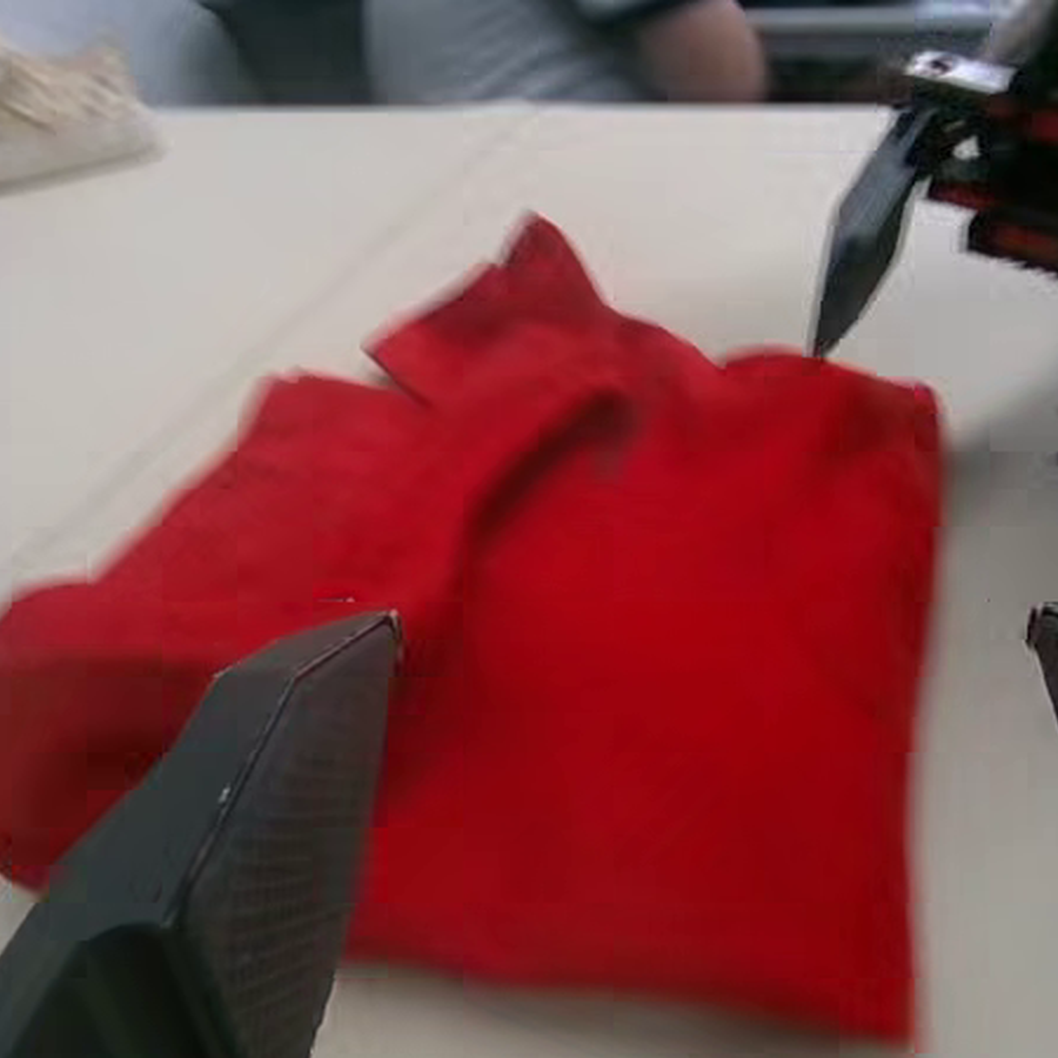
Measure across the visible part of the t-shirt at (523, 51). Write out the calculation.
Physical size ≈ 25.8 cm
Edge pixels: (367, 51), (633, 51)
Size in pixels = 633 - 367 = 266 px
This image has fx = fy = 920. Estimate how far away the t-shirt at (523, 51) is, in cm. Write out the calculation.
Distance from the camera = focal length * physical size / size in pixels = 920 * 25.8 / 266 = 89.2 cm
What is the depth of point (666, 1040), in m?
0.149
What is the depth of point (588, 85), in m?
0.893
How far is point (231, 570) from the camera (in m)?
0.246
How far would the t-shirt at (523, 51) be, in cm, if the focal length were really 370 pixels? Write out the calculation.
Distance from the camera = focal length * physical size / size in pixels = 370 * 25.8 / 266 = 35.9 cm
